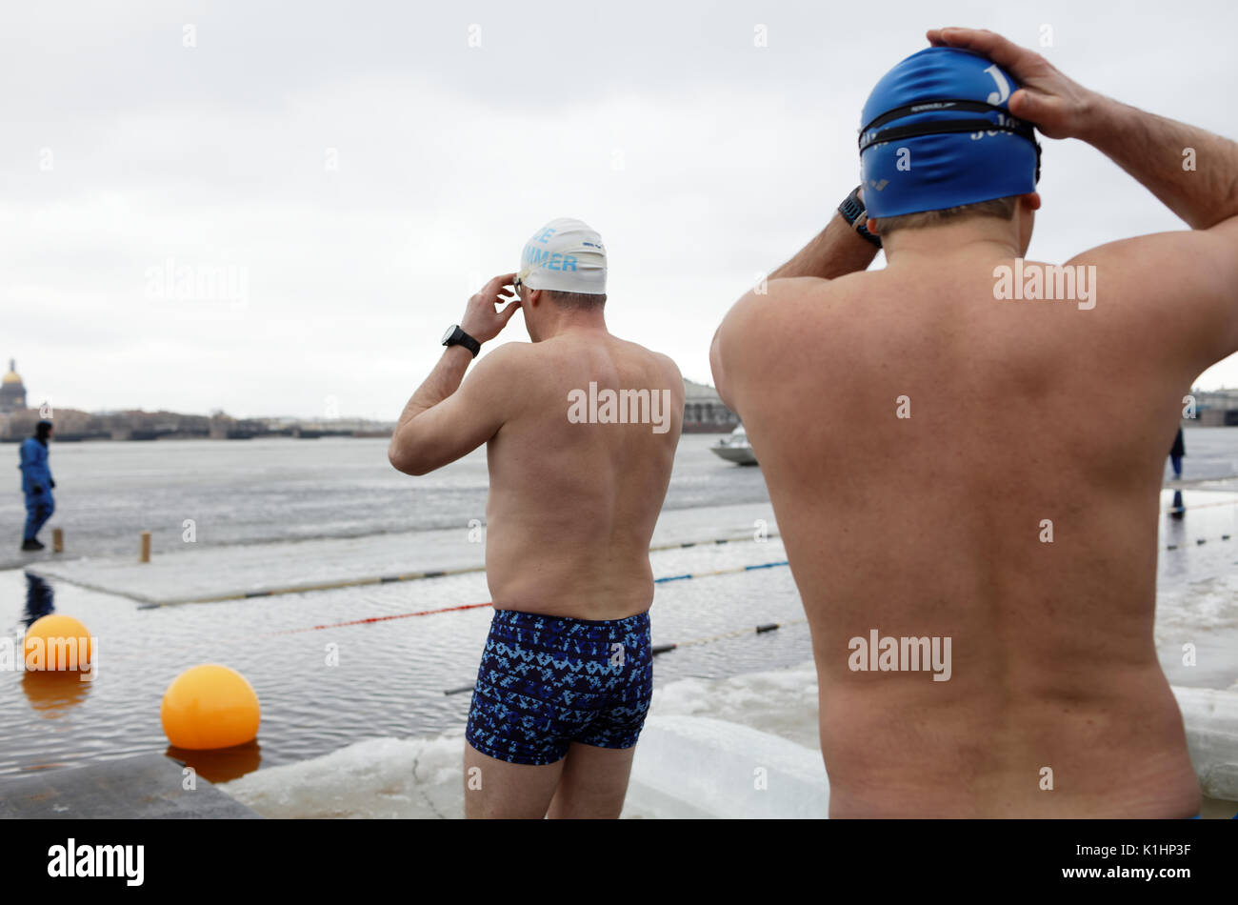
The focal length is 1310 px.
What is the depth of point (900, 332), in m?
1.59
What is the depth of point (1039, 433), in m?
1.55
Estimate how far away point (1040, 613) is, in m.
1.57
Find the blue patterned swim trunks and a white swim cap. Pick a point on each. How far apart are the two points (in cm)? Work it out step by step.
Blue patterned swim trunks: at (561, 686), depth ≈ 236.6 cm
White swim cap: at (565, 259), depth ≈ 248.4 cm
Gap in the image plane ≈ 78.9 cm
Depth gap = 248.4 - 236.6 = 11.8 cm
Straight-line distance = √(gap in the image plane² + depth gap²) = √(78.9² + 11.8²) = 79.8 cm
